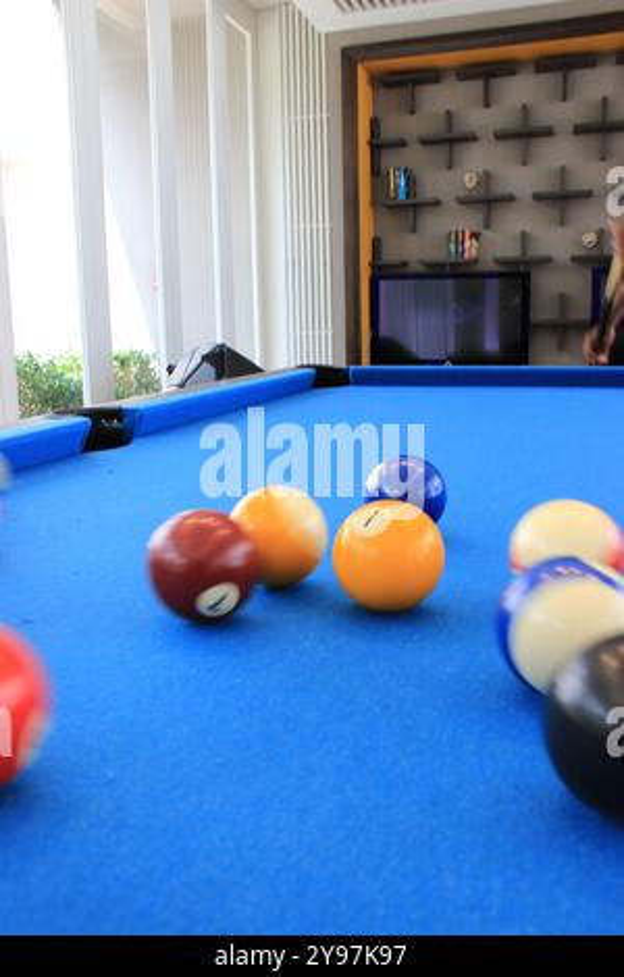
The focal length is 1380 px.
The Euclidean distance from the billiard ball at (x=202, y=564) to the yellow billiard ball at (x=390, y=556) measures 10 cm.
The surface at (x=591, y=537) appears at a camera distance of 71 cm.
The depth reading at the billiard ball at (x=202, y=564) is 70 cm.
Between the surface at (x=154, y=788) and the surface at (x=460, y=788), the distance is 14 cm.
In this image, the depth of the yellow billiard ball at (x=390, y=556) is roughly 71 cm.
